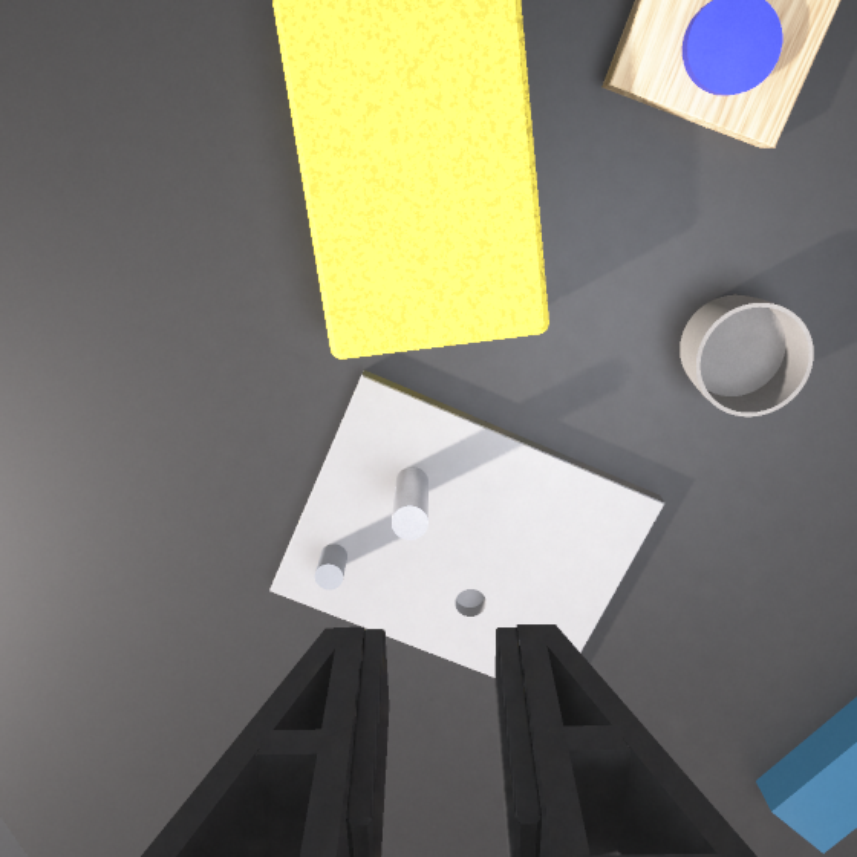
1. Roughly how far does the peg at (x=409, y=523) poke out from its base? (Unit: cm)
3.8
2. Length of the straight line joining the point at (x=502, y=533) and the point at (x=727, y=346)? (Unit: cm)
10.8
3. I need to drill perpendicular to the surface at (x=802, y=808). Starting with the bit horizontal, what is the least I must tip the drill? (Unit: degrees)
90
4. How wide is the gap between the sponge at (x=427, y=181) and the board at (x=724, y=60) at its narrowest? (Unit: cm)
2.8
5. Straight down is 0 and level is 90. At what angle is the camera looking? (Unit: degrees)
18
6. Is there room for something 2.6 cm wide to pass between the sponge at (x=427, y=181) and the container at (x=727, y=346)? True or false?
true
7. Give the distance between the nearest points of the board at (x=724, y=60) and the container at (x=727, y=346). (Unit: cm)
5.0
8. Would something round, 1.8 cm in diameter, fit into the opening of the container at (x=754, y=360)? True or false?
true
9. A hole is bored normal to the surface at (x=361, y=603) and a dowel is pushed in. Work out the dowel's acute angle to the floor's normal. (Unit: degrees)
0
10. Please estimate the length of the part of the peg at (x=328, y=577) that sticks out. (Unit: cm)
1.7
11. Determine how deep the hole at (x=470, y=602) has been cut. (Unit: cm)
0.7
